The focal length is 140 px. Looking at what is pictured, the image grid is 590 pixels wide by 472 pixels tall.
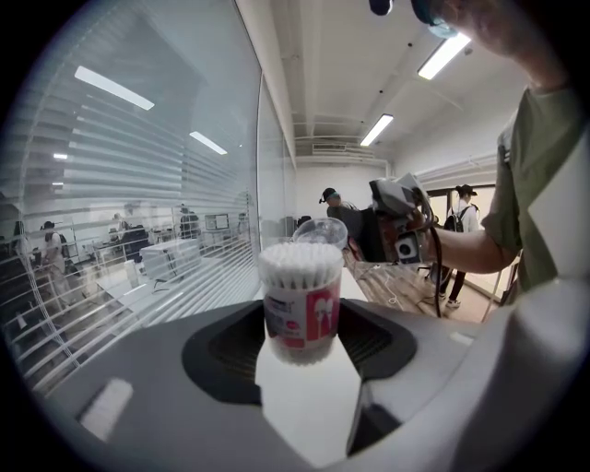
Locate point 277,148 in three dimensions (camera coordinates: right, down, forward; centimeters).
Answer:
(-21.3, -94.8, 139.4)

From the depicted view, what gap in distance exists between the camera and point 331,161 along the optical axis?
3583mm

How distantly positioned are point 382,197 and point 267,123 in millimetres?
1304

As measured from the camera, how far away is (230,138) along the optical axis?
490mm

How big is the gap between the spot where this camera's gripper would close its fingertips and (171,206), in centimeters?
36.7

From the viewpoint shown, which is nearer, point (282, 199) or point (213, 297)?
point (213, 297)

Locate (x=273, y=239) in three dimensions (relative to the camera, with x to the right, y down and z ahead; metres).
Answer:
(-0.199, 0.043, 1.197)

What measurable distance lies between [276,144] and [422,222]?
61.23 inches

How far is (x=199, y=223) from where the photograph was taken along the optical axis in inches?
14.54

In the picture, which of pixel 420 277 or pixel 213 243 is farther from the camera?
pixel 420 277

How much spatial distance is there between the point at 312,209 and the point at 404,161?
113.33 inches

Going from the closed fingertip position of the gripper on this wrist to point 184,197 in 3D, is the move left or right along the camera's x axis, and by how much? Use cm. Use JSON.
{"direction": "left", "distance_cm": 30.5}

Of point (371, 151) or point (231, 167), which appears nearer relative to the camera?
point (231, 167)

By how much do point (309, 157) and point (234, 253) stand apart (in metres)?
3.69

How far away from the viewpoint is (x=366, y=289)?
1.91 m

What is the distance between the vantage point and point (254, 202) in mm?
792

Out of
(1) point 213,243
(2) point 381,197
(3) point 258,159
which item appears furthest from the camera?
(3) point 258,159

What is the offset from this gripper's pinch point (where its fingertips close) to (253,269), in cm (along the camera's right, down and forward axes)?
(-24.7, 14.3, 62.8)

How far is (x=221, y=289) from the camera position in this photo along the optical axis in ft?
1.48

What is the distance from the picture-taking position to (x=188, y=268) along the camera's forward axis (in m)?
0.32

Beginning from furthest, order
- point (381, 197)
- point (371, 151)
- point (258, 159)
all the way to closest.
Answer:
point (371, 151) > point (258, 159) > point (381, 197)

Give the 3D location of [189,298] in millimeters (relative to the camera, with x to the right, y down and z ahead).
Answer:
(-291, 175, 305)

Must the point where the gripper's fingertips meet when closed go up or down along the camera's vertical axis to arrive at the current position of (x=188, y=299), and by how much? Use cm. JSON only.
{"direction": "down", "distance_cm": 12.3}

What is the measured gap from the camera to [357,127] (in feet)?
8.98

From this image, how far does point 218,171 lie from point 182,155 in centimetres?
16.8

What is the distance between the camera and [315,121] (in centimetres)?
269.4

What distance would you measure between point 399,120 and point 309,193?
287.8 cm
